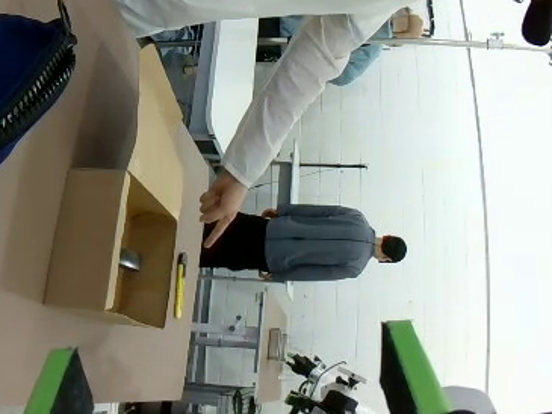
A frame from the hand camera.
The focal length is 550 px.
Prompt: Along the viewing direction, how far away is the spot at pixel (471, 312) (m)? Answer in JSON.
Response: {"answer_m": 4.275}

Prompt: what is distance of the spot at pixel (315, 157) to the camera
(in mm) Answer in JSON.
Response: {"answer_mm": 4932}

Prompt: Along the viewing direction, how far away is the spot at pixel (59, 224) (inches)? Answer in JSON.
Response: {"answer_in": 25.9}

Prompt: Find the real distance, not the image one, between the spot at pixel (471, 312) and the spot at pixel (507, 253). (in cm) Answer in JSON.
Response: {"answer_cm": 59.6}

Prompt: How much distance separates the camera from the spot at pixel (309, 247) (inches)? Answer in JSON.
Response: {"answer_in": 128.2}

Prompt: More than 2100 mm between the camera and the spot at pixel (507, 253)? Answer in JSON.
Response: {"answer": true}

